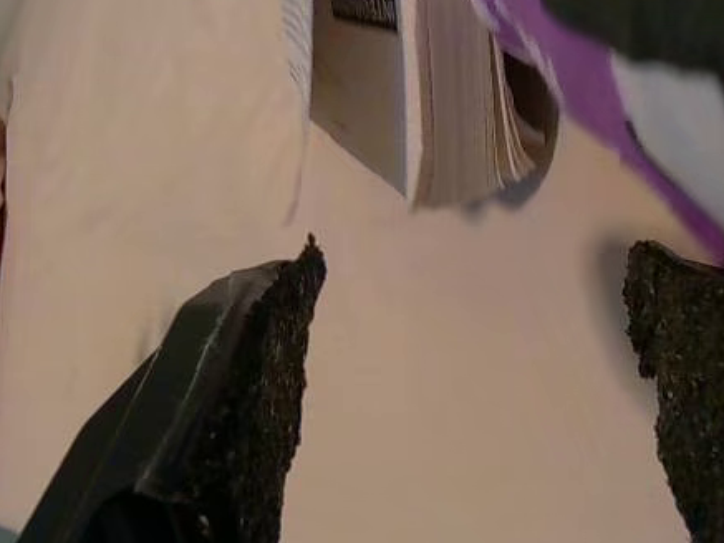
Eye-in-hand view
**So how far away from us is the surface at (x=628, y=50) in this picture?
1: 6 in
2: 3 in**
2

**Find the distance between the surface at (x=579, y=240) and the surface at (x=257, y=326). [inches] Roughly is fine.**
3 in.

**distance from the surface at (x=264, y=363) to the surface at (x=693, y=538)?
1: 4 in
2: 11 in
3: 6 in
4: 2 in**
4

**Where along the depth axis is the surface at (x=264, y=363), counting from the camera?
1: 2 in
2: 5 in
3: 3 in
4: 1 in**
3

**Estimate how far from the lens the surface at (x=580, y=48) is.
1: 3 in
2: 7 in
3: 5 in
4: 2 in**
1

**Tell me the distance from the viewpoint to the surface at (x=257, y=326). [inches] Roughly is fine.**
3 in.

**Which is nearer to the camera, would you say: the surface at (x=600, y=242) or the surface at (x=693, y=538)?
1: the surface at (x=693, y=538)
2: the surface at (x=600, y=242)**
1

